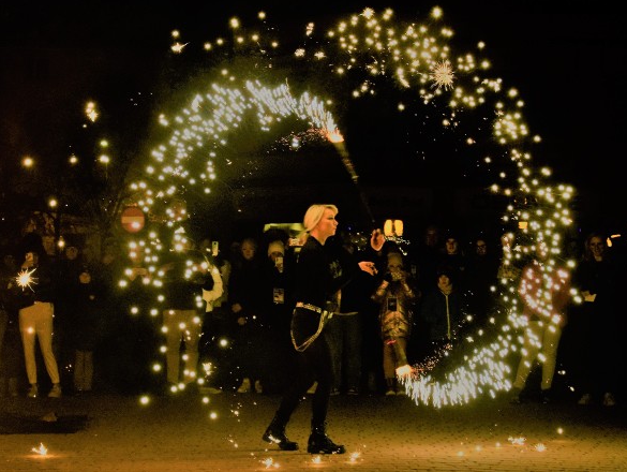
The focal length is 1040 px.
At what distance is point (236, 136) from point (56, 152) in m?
5.64

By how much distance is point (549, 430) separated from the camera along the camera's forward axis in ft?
34.3

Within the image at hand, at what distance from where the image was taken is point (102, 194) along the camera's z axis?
57.9 ft

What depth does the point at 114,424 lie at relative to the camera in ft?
35.6

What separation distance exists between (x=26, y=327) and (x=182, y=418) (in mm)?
3365

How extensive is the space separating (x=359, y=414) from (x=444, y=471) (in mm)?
3592

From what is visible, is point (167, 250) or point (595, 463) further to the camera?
point (167, 250)

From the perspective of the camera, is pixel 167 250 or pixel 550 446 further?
pixel 167 250

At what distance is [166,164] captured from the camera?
1354 centimetres

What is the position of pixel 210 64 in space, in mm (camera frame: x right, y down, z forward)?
(-1444, -2400, 14602)

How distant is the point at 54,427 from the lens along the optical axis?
34.8 feet

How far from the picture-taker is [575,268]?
12948 millimetres

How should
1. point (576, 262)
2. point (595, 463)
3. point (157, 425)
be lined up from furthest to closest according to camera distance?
1. point (576, 262)
2. point (157, 425)
3. point (595, 463)

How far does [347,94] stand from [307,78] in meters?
0.93

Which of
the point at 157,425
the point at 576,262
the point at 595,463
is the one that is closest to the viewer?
the point at 595,463

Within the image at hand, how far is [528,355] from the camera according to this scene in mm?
12859

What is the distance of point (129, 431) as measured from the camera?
406 inches

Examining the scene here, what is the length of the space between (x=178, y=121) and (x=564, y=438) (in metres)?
6.02

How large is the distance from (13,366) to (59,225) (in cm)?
453

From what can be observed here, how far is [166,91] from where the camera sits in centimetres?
1654

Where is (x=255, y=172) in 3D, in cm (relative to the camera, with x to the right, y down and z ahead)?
(-115, -127, 2072)

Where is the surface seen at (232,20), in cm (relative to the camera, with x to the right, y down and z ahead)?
(-98, -257, 1245)

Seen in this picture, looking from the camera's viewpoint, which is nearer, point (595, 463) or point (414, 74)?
point (595, 463)
